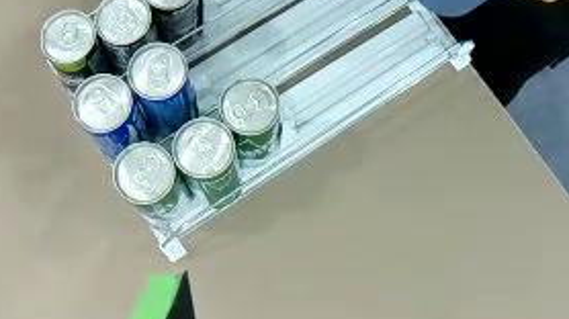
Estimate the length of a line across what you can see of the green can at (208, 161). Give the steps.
Physical span ~ 4.8 cm
Edges: (179, 165), (236, 159)
Span in the image = sqrt((236 - 179)**2 + (165 - 159)**2) = 57 px
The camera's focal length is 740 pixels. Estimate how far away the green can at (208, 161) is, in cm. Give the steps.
Distance from the camera = focal length * physical span / span in the image = 740 * 4.8 / 57 = 62.3 cm
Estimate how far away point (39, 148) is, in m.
0.709
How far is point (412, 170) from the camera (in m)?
0.757
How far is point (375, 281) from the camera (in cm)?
71.7
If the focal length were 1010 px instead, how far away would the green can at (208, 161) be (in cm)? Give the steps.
Distance from the camera = focal length * physical span / span in the image = 1010 * 4.8 / 57 = 85.1 cm
